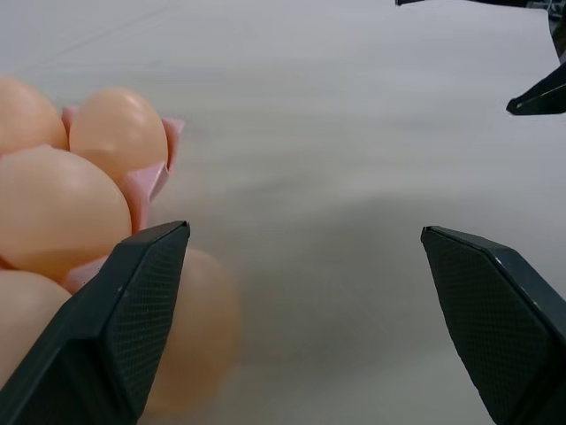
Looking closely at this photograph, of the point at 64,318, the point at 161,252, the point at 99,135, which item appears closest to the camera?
the point at 64,318

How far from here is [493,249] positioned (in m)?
0.074

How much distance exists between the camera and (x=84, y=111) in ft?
0.483

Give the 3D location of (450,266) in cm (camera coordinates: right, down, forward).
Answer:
(4.2, 1.3, 8.6)

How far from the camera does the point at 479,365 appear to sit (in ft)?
0.237

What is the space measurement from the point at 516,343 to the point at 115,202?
0.386ft

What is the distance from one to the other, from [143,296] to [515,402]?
0.239 feet

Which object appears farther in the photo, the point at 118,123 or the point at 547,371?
the point at 118,123

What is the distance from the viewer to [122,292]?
0.062 meters

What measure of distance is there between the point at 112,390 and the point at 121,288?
0.059 ft

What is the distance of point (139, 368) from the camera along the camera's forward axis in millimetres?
66

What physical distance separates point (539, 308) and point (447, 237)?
32 millimetres

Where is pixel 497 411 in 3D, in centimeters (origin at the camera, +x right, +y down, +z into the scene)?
(4.2, 3.8, 6.6)

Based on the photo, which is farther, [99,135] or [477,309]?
[99,135]

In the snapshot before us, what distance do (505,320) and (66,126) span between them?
0.578 ft

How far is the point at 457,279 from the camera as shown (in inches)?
3.25

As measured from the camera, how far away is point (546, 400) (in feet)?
0.190

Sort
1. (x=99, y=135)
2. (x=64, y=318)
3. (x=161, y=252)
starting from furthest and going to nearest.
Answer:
(x=99, y=135) → (x=161, y=252) → (x=64, y=318)

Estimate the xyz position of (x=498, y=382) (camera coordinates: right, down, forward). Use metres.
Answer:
(0.042, 0.033, 0.067)

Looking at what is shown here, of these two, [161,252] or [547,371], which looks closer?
[547,371]

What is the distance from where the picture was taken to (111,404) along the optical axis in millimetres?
62

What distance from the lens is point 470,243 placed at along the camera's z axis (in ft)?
0.262
